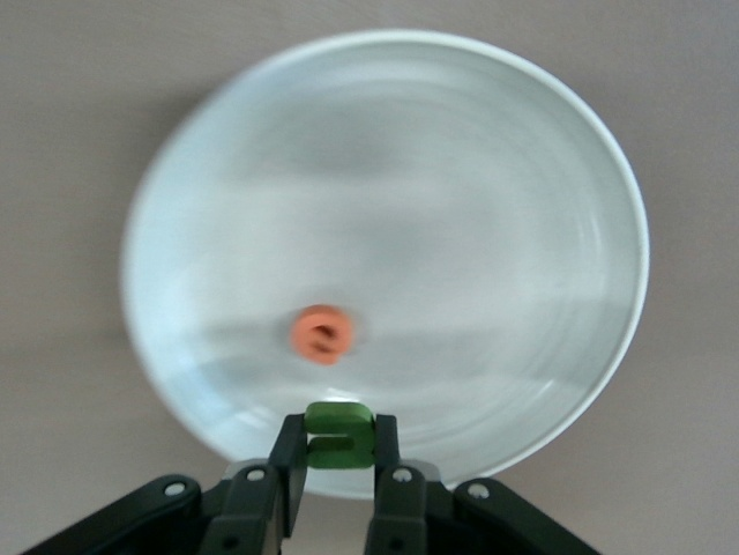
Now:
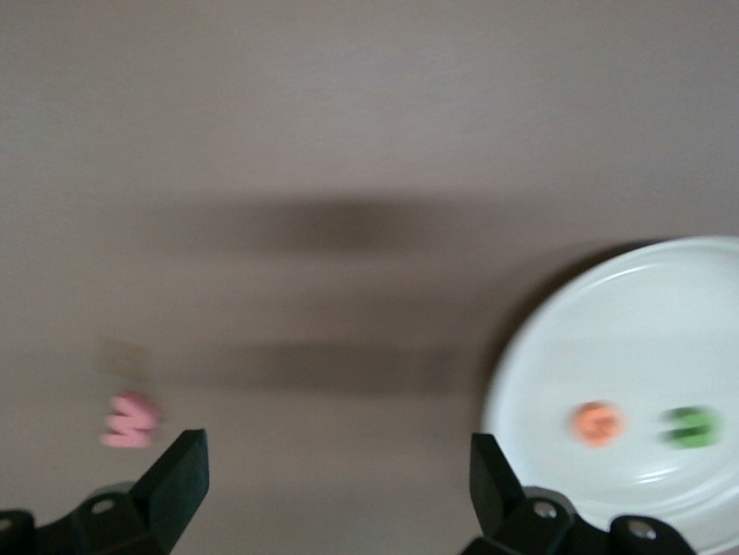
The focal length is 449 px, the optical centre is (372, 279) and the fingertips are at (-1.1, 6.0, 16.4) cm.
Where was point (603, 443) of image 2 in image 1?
[336, 359]
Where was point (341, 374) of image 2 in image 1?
out of view
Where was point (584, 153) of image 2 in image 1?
out of view
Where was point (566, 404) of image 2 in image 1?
[280, 310]
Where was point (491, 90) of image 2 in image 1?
out of view
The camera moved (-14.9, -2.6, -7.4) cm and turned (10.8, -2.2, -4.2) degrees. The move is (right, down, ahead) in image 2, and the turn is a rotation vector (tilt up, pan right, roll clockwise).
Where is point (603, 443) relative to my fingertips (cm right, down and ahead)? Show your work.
Match in image 1: (336, 359)
Lens distortion: small
Without the rotation = (336, 359) rotated by (-10.8, 2.2, 4.2) degrees = (343, 448)
Shift in x = 343 - 603 = -260 px
Pixels from centre = 343 - 372 = -29 px
Depth = (focal length × move right - pixels from centre × move ahead) / shift = (449 × (-14.9) - (-29) × (-7.4)) / (-260) = (-6690.1 - 214.6) / (-260) = -6904.7 / (-260) = 26.6 cm
Right of the camera ≈ 13.9 cm
Down from the camera ≈ 9.8 cm
From the fingertips = (right, down, depth) - fingertips = (13.9, 9.8, 26.6) - (-1.1, 6.0, 16.4) = (15.0, 3.8, 10.2) cm
Between the fingers? no
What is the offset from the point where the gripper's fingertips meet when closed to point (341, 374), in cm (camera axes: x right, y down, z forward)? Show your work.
Match in image 1: out of view, so can't triangulate
Estimated depth ≈ 26.6 cm
Right of the camera = (x - centre x) × depth / focal length = (341 - 372) × 26.6 / 449 = -1.8 cm
Down from the camera = (y - centre y) × depth / focal length = (374 - 279) × 26.6 / 449 = 5.6 cm
From the fingertips = (right, down, depth) - fingertips = (-1.8, 5.6, 26.6) - (-1.1, 6.0, 16.4) = (-0.7, -0.4, 10.2) cm
Between the fingers? no
